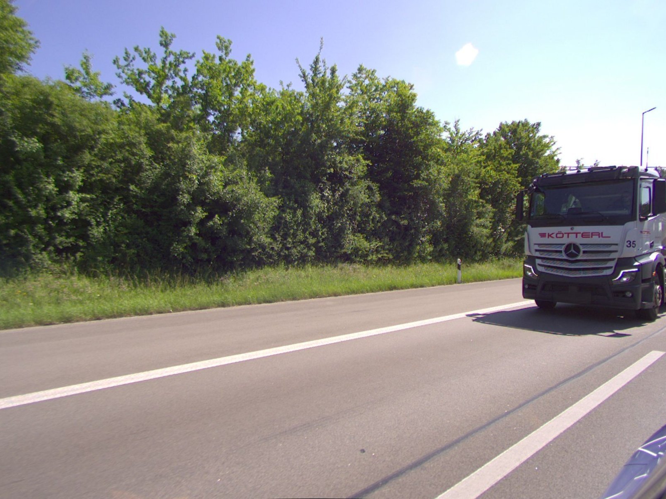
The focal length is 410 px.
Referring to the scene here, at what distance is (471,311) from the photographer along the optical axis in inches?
384

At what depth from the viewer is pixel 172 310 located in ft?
31.6

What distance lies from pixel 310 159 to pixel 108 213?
8.26 meters

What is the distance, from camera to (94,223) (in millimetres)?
12287

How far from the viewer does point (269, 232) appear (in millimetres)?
15733

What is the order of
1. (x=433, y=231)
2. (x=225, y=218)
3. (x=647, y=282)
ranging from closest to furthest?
1. (x=647, y=282)
2. (x=225, y=218)
3. (x=433, y=231)

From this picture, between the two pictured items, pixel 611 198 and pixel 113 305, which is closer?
pixel 113 305

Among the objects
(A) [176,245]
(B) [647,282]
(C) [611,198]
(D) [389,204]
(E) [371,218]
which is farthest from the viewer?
(D) [389,204]

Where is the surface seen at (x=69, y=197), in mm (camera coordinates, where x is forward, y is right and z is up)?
(11063, -7208, 1380)

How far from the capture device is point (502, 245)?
1097 inches

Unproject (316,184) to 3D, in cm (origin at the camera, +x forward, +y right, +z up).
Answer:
(1986, -79, 303)

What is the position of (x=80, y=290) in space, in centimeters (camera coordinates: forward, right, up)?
(1052, -656, -104)

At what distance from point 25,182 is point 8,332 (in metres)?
5.56

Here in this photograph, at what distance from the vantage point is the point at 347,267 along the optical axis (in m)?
17.7

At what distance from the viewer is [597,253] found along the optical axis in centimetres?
890

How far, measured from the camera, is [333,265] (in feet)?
57.4

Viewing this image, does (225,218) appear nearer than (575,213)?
No

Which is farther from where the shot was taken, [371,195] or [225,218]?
[371,195]

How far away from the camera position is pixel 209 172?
44.2 feet

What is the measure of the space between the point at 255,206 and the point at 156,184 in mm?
3294

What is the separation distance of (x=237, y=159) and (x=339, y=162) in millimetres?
5172

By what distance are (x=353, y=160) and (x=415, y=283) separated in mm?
6865

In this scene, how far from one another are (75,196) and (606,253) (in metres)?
13.3
